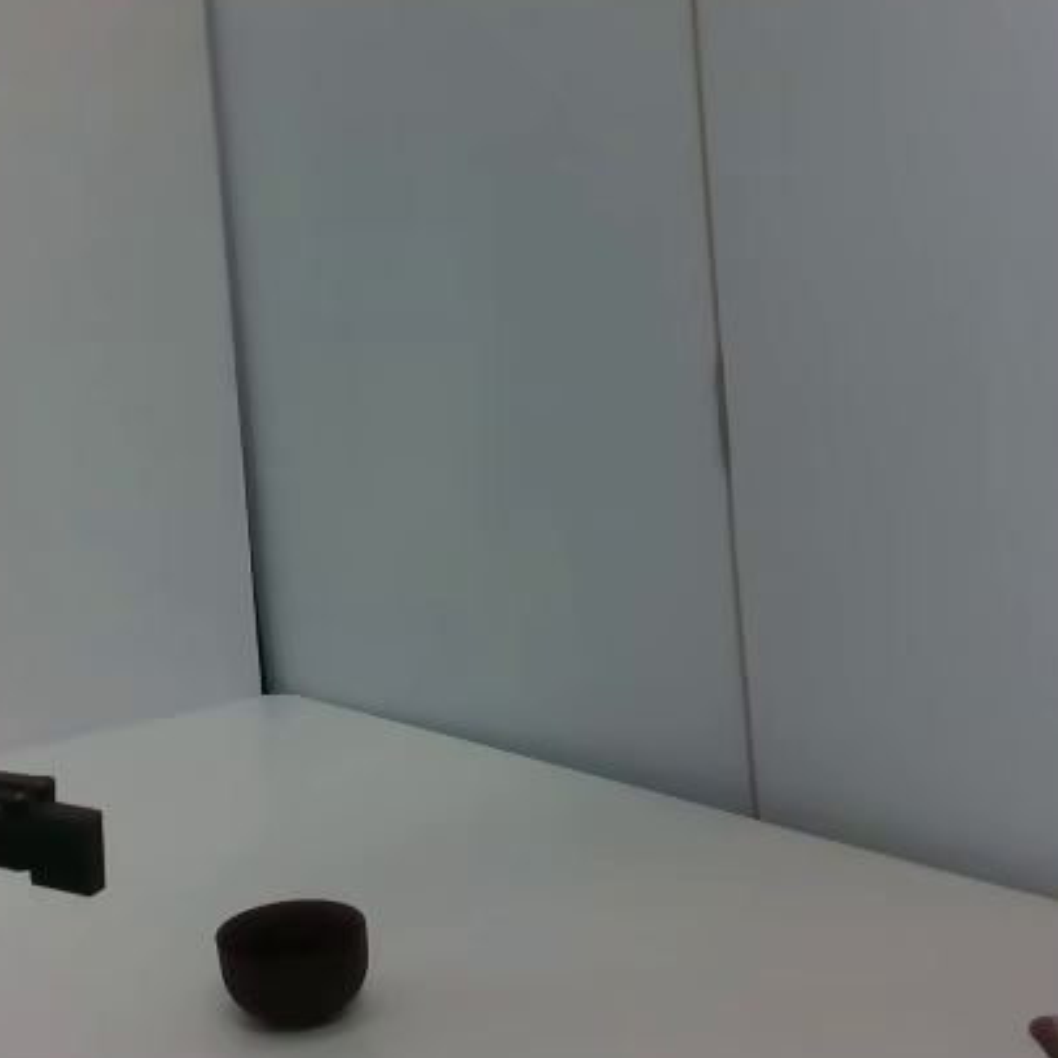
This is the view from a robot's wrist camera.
Prompt: How wide must the gripper open to fit around the teacup?
Response: The span of the teacup from edge to edge is 4.8 cm.

